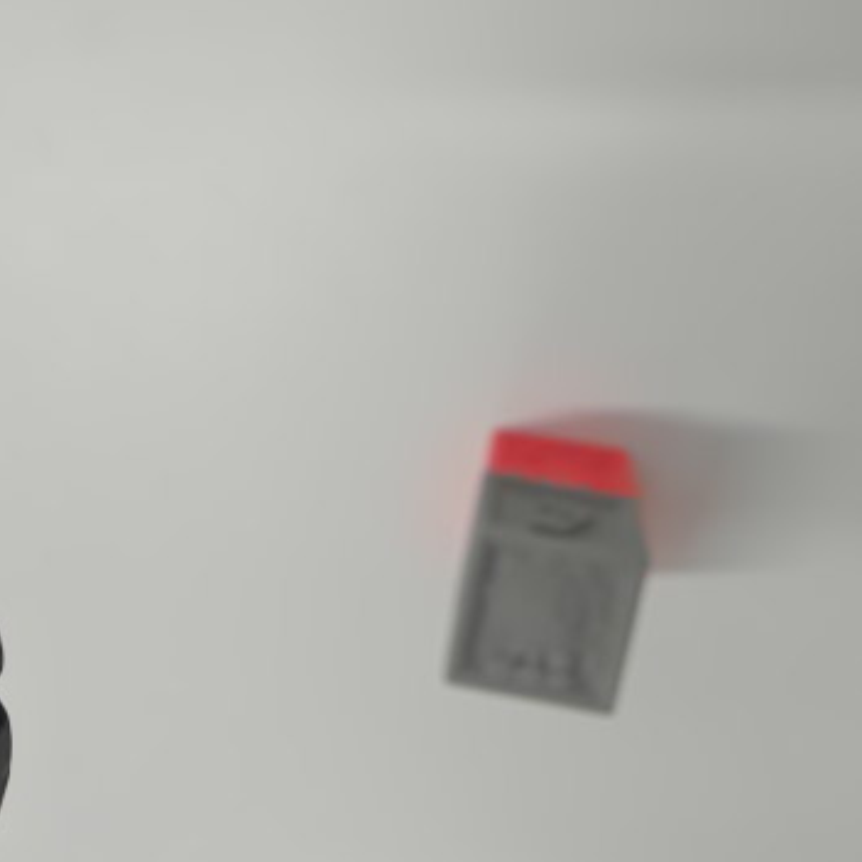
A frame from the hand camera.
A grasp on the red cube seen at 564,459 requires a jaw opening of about 5.3 cm.
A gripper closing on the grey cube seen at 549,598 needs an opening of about 5.4 cm.
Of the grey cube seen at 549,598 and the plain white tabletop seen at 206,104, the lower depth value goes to the grey cube.
